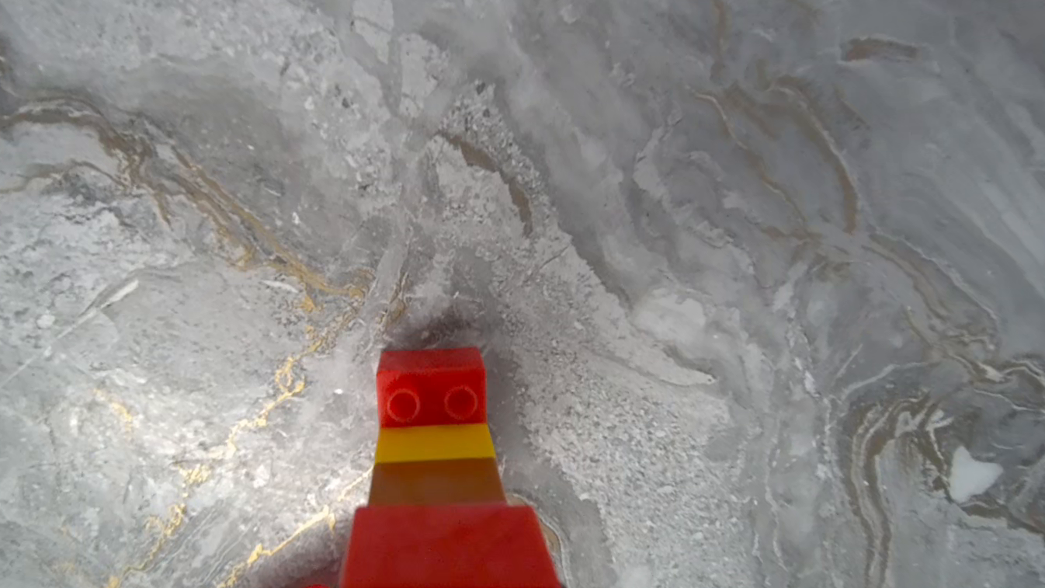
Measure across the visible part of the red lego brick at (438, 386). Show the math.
Physical size ≈ 2.6 cm
Opposite edges: (377, 390), (485, 384)
Apparent size = √((485 − 377)² + (390 − 384)²) = 108 px
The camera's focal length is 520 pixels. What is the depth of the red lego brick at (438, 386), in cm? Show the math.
Distance = focal length × physical size ÷ apparent size = 520 × 2.6 ÷ 108 = 12.5 cm
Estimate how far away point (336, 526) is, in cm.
15.8
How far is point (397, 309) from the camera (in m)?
0.14
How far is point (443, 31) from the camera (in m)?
0.12
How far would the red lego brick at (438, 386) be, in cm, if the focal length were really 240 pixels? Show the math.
Distance = focal length × physical size ÷ apparent size = 240 × 2.6 ÷ 108 = 5.8 cm
